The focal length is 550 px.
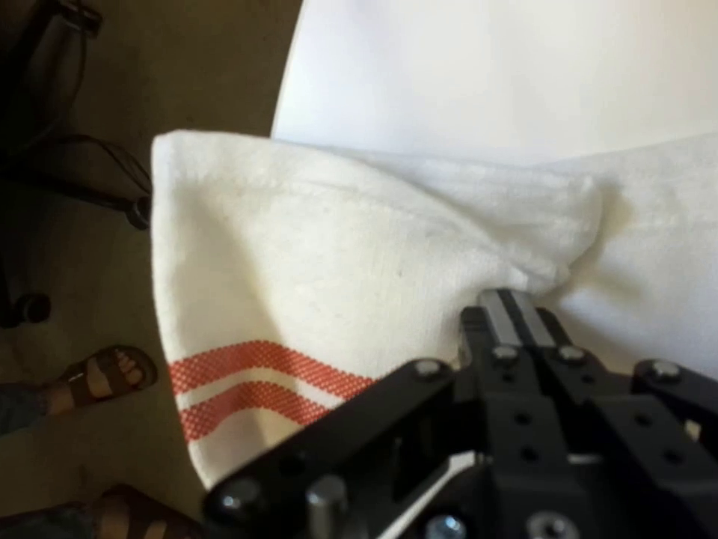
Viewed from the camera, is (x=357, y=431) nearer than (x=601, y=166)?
Yes

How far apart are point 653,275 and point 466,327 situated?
0.186ft

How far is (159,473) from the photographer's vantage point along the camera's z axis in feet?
4.558

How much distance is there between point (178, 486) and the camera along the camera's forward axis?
1.369m

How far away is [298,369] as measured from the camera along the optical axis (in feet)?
0.645

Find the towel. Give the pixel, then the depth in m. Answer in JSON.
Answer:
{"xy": [342, 246], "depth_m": 0.182}

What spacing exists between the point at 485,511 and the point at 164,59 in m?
1.356

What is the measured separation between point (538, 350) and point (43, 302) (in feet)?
5.236

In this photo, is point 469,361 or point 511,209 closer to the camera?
point 469,361

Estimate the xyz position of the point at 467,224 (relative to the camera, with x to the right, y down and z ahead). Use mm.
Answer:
(33, -14, 164)

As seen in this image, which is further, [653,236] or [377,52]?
[377,52]

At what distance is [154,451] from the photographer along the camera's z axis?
1389 mm

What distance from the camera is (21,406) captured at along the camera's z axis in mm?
1203

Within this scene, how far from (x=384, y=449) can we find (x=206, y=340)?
0.106 metres

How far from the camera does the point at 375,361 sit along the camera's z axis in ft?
0.599

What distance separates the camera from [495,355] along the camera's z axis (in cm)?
12.7

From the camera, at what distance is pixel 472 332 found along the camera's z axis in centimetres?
15.0

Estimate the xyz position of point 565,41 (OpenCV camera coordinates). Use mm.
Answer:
(61, -68, 159)
